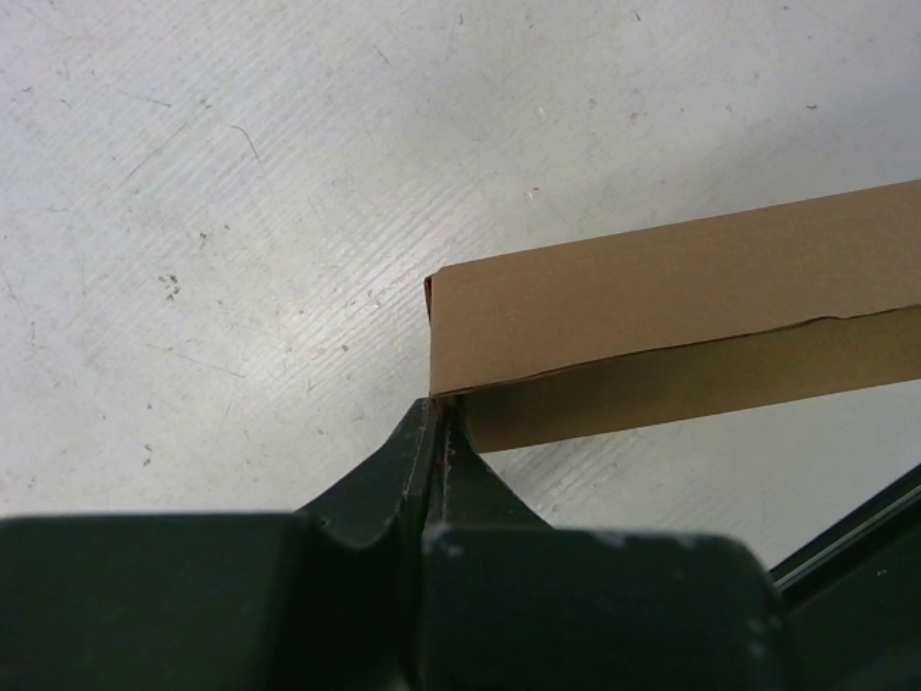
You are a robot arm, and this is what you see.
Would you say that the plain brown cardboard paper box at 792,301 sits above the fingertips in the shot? Yes.
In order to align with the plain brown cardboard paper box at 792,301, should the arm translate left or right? Right!
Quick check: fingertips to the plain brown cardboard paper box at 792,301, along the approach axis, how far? Approximately 0.3 inches.
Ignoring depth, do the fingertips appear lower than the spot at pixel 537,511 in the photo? No.
